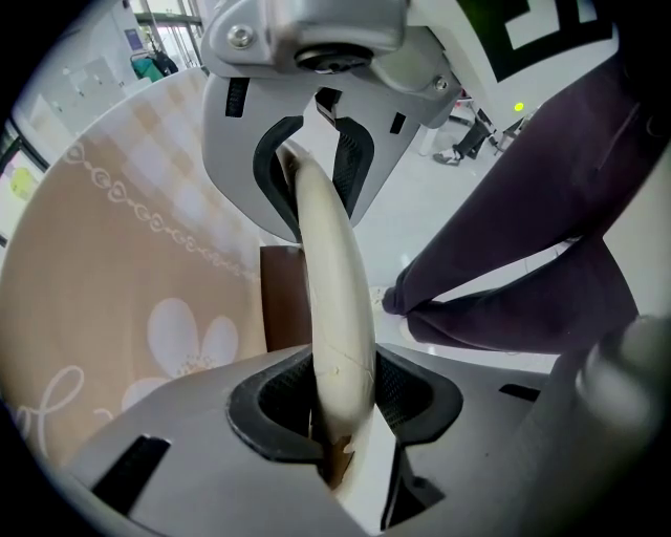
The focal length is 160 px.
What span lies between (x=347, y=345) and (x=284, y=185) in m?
0.102

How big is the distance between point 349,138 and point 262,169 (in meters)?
0.053

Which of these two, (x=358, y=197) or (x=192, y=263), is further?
(x=192, y=263)

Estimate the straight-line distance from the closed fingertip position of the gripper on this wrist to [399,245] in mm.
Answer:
829

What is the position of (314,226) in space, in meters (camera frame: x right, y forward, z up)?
(-0.015, 0.091, 0.025)

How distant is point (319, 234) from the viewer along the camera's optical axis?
87 millimetres

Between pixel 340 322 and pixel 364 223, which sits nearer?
pixel 340 322

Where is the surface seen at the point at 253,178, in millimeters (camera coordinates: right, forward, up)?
(-43, 68, 45)

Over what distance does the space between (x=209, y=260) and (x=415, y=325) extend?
2.169 feet

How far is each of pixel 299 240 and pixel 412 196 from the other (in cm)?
105.9

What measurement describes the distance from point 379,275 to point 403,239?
25.8 cm

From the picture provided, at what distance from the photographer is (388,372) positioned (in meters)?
0.071

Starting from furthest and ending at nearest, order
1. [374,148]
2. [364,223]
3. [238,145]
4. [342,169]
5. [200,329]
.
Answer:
[364,223] → [200,329] → [342,169] → [374,148] → [238,145]

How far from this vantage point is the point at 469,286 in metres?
0.768

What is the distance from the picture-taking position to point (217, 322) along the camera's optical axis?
16.8 cm

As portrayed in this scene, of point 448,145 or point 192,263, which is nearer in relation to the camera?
point 192,263

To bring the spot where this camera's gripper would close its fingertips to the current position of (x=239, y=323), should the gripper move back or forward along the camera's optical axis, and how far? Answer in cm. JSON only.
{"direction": "forward", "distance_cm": 10.5}

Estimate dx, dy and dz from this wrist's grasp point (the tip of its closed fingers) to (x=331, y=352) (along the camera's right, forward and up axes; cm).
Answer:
(-1.1, -3.9, 1.3)

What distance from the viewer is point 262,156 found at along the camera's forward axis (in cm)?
6.1

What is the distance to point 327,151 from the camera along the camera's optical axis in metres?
1.040

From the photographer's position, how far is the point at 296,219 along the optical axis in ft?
0.341

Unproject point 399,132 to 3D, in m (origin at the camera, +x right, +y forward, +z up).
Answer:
(0.035, 0.071, 0.077)

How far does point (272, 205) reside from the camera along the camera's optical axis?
86 millimetres

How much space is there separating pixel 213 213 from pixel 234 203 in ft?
0.578

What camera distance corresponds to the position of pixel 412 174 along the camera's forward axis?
984 mm

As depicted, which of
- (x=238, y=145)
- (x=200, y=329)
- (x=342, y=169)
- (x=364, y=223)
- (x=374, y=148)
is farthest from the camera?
(x=364, y=223)

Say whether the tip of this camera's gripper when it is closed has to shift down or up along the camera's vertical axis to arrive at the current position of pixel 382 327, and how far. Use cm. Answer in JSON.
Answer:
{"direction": "down", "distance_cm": 23.4}
